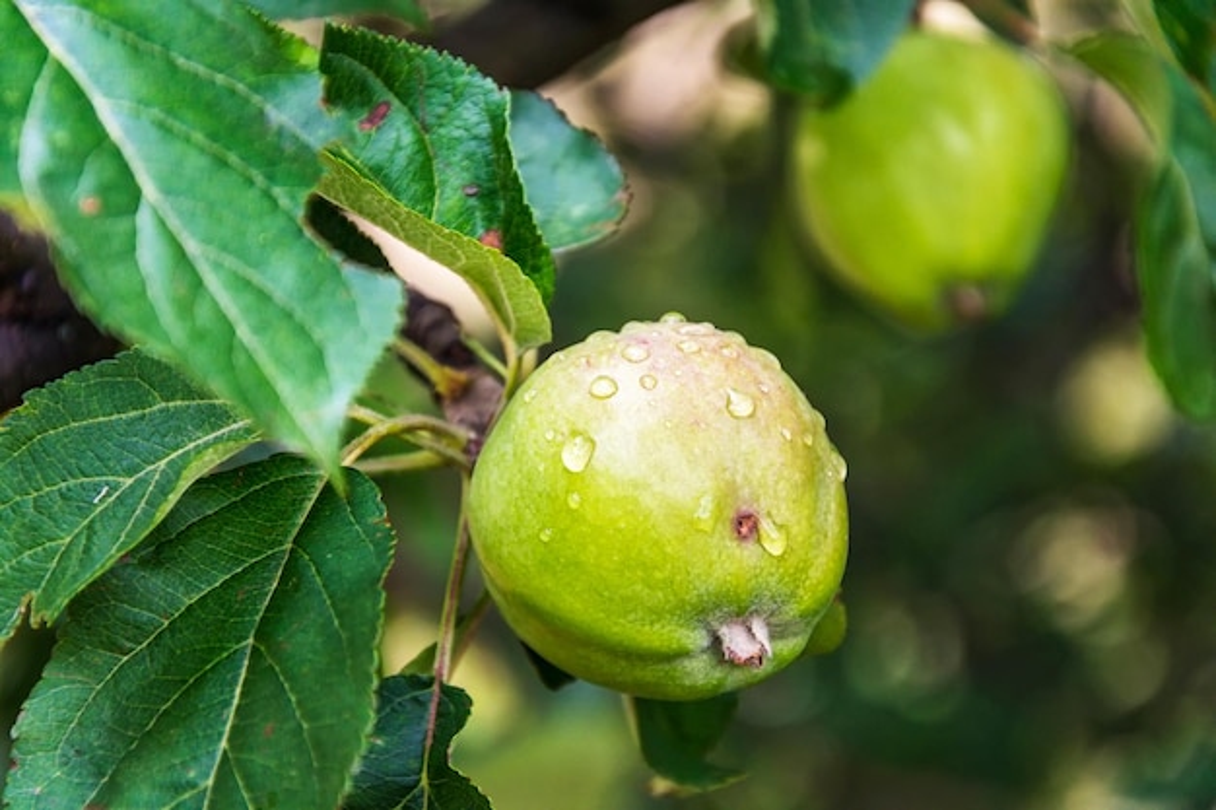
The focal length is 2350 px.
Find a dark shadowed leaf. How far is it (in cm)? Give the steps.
Pixel: (684, 739)
Opposite edges: (630, 698), (737, 779)
Apparent span = √((737 − 630)² + (779 − 698)²) = 134 px
Real span ≈ 2.1 cm
Distance = focal length × real span / apparent span = 2350 × 2.1 / 134 = 36.8 cm
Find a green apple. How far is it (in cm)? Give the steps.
Pixel: (663, 513)
Opposite edges: (539, 370), (791, 657)
Apparent span = √((791 − 539)² + (657 − 370)²) = 382 px
Real span ≈ 4.9 cm
Distance = focal length × real span / apparent span = 2350 × 4.9 / 382 = 30.1 cm
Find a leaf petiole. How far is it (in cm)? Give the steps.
Pixel: (410, 432)
Opposite edges: (352, 439), (467, 439)
Apparent span = 467 − 352 = 115 px
Real span ≈ 1.7 cm
Distance = focal length × real span / apparent span = 2350 × 1.7 / 115 = 34.7 cm
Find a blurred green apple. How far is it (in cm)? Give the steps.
Pixel: (937, 175)
Opposite edges: (871, 300), (1003, 43)
Apparent span = √((1003 − 871)² + (300 − 43)²) = 289 px
Real span ≈ 6.4 cm
Distance = focal length × real span / apparent span = 2350 × 6.4 / 289 = 52.0 cm
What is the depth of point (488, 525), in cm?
31.0
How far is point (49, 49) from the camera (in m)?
0.277
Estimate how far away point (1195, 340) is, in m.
0.430
